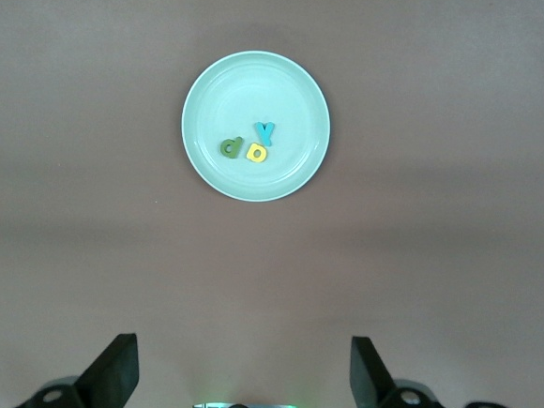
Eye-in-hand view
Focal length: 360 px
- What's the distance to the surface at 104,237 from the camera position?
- Estimated at 56.2 centimeters.
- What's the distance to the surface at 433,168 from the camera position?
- Estimated at 52.8 centimeters.
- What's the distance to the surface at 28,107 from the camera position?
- Estimated at 50.1 centimeters.
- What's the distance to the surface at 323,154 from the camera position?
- Estimated at 49.7 centimeters.
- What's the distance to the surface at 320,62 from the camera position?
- Estimated at 48.5 centimeters.
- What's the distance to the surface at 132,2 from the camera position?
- Estimated at 46.2 centimeters.
